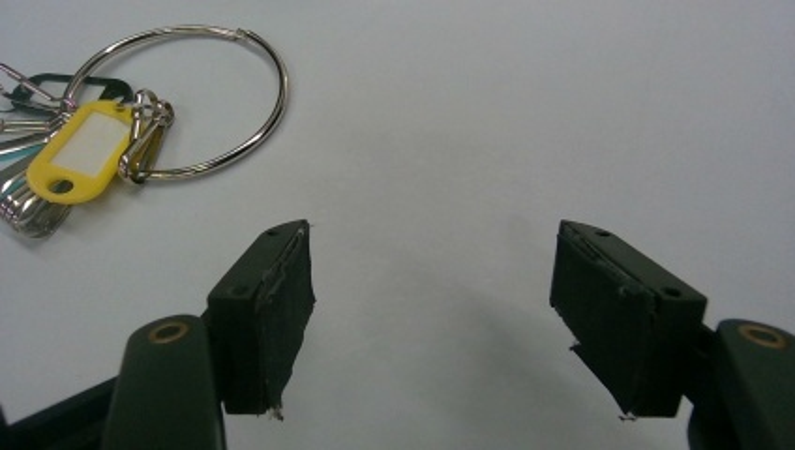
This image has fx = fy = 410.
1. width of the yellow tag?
0.025 m.
